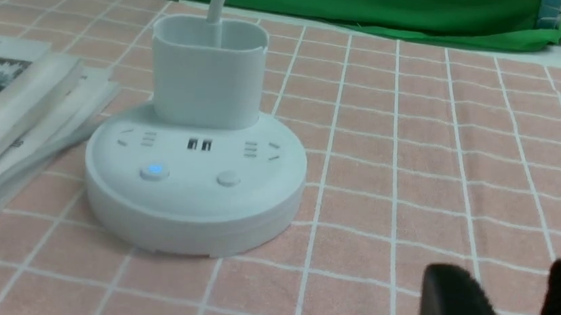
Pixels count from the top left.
[request] Calculate the distance from the spot at pixel [481, 274] to the spot at pixel [408, 129]. Use centimetres.
[reply] Approx. 15.0 centimetres.
[request] Calculate the distance from the spot at pixel [343, 310] to the spot at pixel [265, 116]. Use centimetres.
[reply] Approx. 14.8 centimetres.
[request] Calculate the distance from the spot at pixel [547, 195] to the spot at pixel [484, 70]. Use centimetres.
[reply] Approx. 18.7 centimetres.
[request] What's the distance from my viewpoint to the spot at pixel [471, 104] in centimetres?
[reply] Approx. 51.8 centimetres.
[request] What distance is the spot at pixel [408, 129] from the camera at in centimetres?
[reply] Approx. 47.2 centimetres.
[request] From the camera, how far is the spot at pixel [484, 70] in centimetres?
[reply] Approx. 57.6 centimetres.
[request] what depth is the spot at pixel [343, 310] at
Use centimetres.
[reply] Approx. 31.6 centimetres.
[request] Depth reading at the spot at pixel [265, 116] in centimetres?
[reply] Approx. 41.1 centimetres.
